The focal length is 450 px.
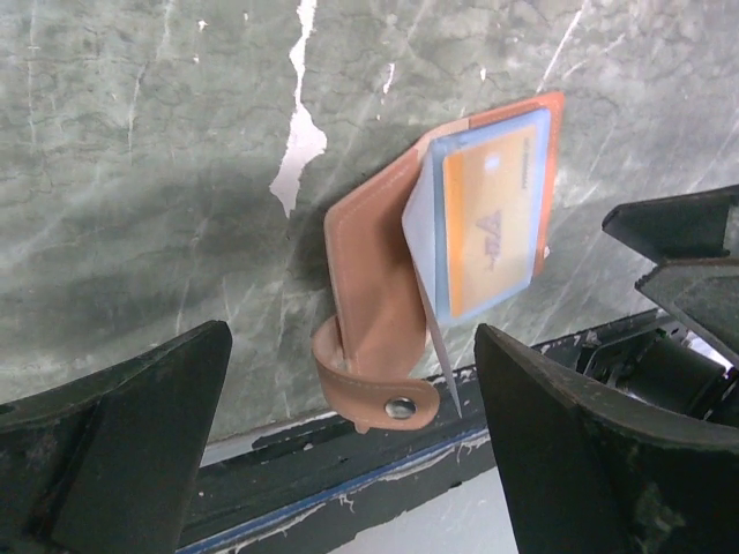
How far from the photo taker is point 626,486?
64 millimetres

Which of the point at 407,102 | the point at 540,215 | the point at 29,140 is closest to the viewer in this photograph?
the point at 29,140

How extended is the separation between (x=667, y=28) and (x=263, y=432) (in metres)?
0.30

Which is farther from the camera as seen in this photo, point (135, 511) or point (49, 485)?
point (135, 511)

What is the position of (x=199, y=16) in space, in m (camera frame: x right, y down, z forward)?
(-0.048, -0.074, 0.126)

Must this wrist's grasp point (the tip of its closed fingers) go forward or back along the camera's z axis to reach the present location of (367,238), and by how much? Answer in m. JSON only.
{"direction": "forward", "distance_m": 0.019}

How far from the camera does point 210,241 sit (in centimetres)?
15.7

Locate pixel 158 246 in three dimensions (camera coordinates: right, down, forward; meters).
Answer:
(-0.069, -0.011, 0.148)

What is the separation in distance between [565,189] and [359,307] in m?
0.16

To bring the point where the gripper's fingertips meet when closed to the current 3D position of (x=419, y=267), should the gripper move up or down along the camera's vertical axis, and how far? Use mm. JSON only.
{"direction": "up", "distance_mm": 24}

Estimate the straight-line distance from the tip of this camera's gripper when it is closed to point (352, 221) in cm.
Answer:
4.2

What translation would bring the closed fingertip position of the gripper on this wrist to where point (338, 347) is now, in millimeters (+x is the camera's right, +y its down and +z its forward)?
(-12, 6, 12)

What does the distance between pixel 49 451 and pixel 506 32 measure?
205 millimetres

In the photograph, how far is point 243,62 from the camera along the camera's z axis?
13.8 cm

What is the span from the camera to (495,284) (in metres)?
0.24

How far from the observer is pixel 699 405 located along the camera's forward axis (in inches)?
14.11

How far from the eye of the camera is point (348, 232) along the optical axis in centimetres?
15.9

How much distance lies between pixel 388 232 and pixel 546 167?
0.10 m

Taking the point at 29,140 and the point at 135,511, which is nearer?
the point at 135,511

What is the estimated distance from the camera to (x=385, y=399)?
0.14 m

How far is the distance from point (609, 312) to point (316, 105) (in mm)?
313

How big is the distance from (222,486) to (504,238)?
7.12 inches

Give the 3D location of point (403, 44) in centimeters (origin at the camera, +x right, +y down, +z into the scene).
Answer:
(1.3, -8.6, 16.4)

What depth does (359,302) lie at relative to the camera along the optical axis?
0.17 m

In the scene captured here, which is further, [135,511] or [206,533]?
[206,533]

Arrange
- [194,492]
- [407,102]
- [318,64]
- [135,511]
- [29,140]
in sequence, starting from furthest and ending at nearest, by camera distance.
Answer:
1. [194,492]
2. [407,102]
3. [318,64]
4. [29,140]
5. [135,511]

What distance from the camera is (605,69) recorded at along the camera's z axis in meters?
0.23
